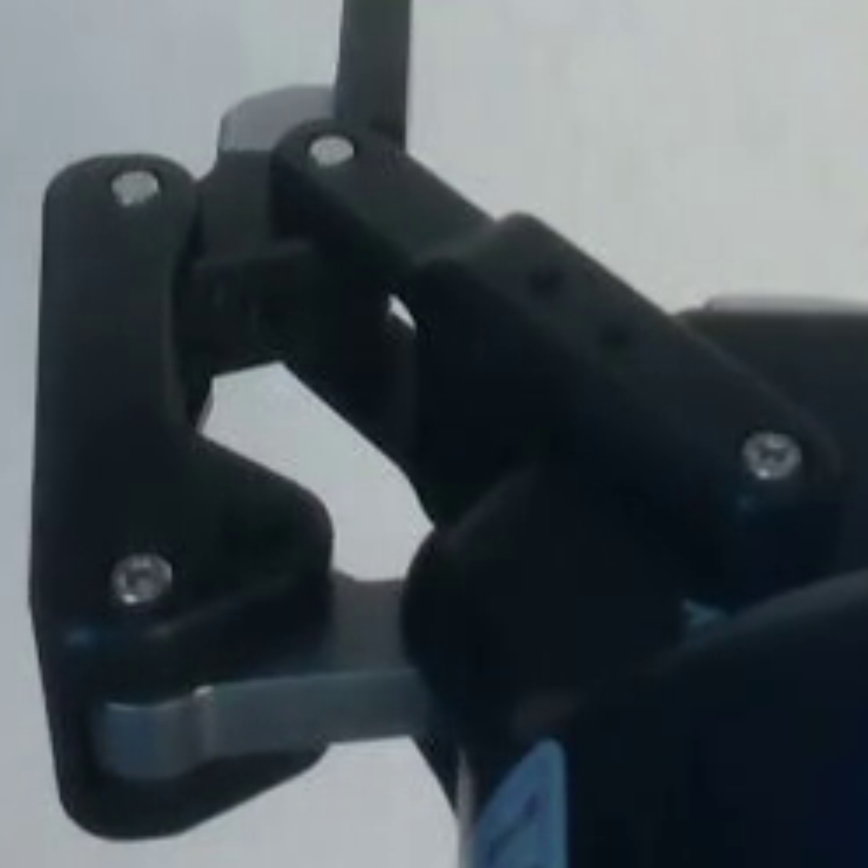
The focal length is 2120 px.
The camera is 0.416 metres above the work surface.
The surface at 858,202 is 0.000 metres above the work surface.
